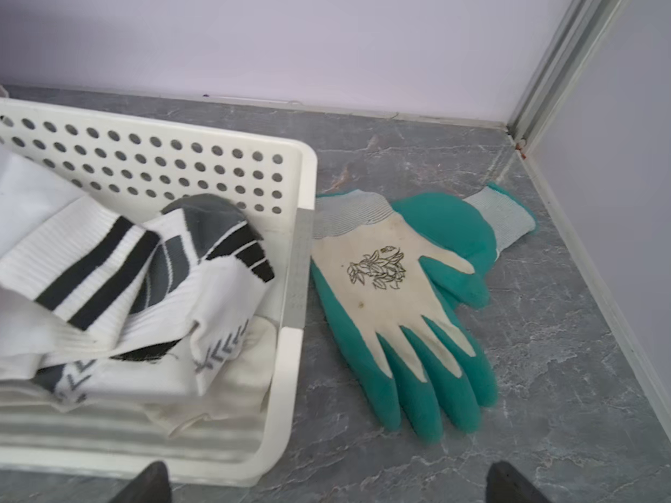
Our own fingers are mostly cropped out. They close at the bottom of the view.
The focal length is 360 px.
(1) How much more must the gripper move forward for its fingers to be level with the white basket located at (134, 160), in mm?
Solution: 221 mm.
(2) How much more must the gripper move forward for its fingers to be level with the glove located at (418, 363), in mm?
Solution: 128 mm.
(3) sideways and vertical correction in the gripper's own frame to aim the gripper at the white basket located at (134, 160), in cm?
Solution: Left 14.8 cm, up 4.0 cm.
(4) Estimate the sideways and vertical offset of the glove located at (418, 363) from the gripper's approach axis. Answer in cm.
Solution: Right 5.9 cm, down 6.5 cm.
